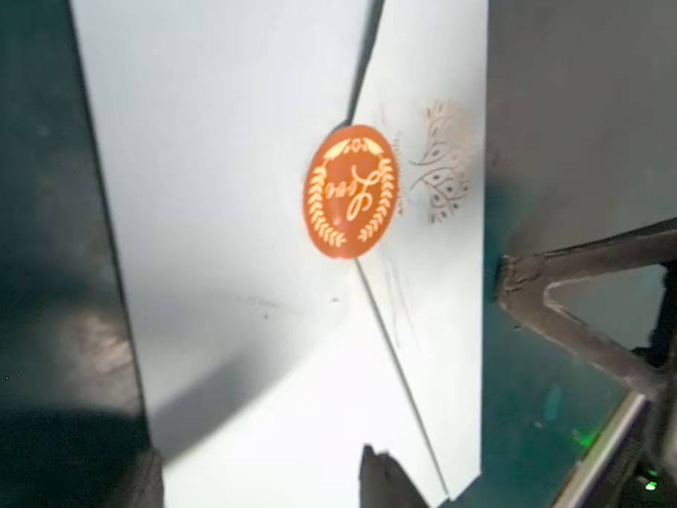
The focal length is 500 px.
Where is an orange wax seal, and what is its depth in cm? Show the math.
Location: (350, 188)
Opposite edges: (342, 258), (359, 125)
Size in the image = sqrt((359 - 342)^2 + (258 - 125)^2) = 134 px
Physical size ≈ 3.0 cm
Depth = focal length * physical size / size in the image = 500 * 3.0 / 134 = 11.2 cm
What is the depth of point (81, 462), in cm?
8.8
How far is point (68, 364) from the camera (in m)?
0.084
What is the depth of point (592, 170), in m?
0.198
